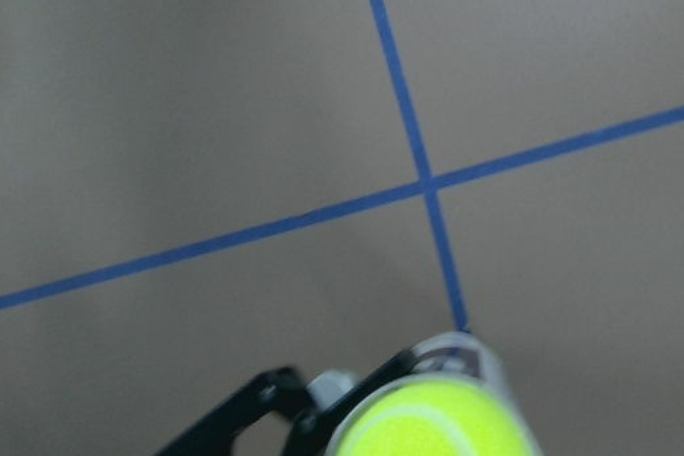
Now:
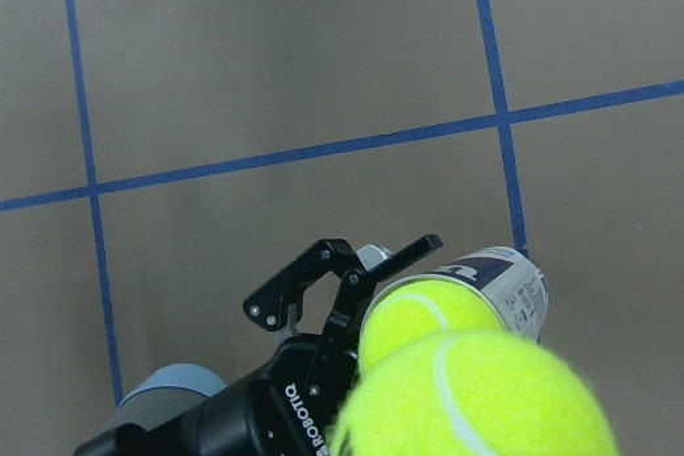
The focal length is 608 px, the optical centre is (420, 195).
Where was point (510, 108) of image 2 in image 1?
[435, 173]
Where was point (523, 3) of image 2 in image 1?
[435, 59]
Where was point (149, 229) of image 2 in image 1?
[18, 360]
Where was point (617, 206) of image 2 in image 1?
[563, 267]
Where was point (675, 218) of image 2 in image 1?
[626, 273]
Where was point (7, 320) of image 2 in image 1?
out of view
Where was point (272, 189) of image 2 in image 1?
[168, 293]
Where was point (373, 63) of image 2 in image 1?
[276, 138]
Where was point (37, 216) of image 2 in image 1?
out of view
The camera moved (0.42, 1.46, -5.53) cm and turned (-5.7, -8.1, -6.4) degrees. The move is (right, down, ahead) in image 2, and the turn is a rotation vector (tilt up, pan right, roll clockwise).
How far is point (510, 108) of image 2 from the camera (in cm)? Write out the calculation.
Match in image 1: (435, 173)
Lens distortion: small
With the camera's turn undone = (435, 173) rotated by (5.7, 8.1, 6.4) degrees = (528, 118)
Disparity in x = 528 - 510 = 18 px
Pixels from centre = 528 - 420 = 108 px
Depth = (focal length · move right - pixels from centre · move ahead) / disparity = (608 · 0.42 - 108 · (-5.53)) / 18 = (255.36 - (-597.24)) / 18 = 852.6 / 18 = 47.4 cm
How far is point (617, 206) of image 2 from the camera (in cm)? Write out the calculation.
Match in image 1: (563, 267)
Lens distortion: small
With the camera's turn undone = (563, 267) rotated by (5.7, 8.1, 6.4) degrees = (650, 229)
Disparity in x = 650 - 617 = 33 px
Pixels from centre = 650 - 420 = 230 px
Depth = (focal length · move right - pixels from centre · move ahead) / disparity = (608 · 0.42 - 230 · (-5.53)) / 33 = (255.36 - (-1271.9)) / 33 = 1527.26 / 33 = 46.3 cm
